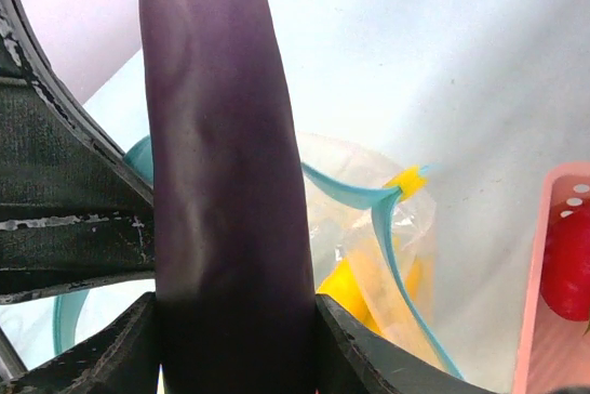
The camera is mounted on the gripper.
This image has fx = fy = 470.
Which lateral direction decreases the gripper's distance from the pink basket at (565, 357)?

right

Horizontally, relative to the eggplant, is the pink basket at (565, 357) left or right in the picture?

right

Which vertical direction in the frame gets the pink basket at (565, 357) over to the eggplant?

up

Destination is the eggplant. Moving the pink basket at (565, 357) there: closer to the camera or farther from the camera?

closer

